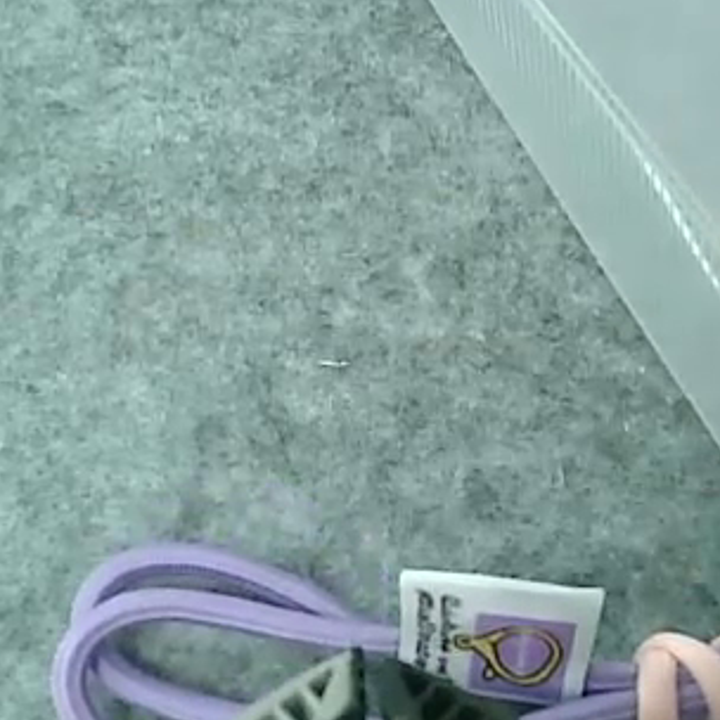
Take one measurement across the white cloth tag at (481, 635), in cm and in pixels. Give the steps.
Physical size ≈ 2.7 cm
Edges: (402, 626), (593, 648)
Size in the image = √((593 - 402)² + (648 - 626)²) = 192 px
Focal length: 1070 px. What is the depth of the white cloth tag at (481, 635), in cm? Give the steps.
Distance = focal length · physical size / size in the image = 1070 · 2.7 / 192 = 15.0 cm
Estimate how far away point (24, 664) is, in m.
0.168
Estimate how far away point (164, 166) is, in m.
0.208
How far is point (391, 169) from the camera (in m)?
0.212
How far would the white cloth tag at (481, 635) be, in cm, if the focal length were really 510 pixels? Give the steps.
Distance = focal length · physical size / size in the image = 510 · 2.7 / 192 = 7.2 cm
